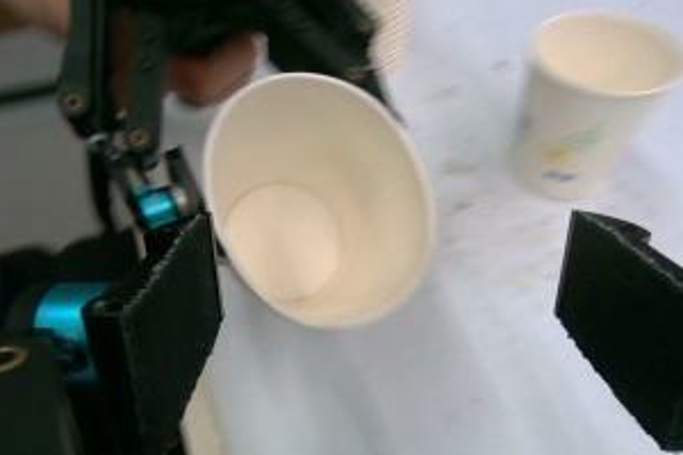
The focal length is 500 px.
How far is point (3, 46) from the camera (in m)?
1.359
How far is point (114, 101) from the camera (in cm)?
16.4
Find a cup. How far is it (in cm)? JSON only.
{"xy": [606, 60], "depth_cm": 26.7}
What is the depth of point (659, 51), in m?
0.248
